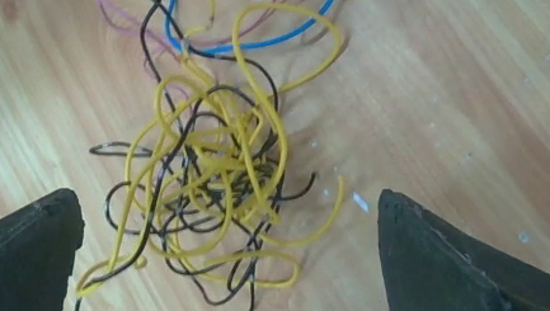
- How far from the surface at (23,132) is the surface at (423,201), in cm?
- Estimated: 19.7 cm.
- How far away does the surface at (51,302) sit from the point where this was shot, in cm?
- Estimated at 12.6 cm.
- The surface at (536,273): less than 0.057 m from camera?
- No.
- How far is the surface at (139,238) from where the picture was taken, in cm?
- Approximately 24.6 cm.
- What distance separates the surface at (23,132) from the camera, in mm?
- Close to 270 mm.
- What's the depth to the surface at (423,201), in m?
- 0.192 m from the camera.
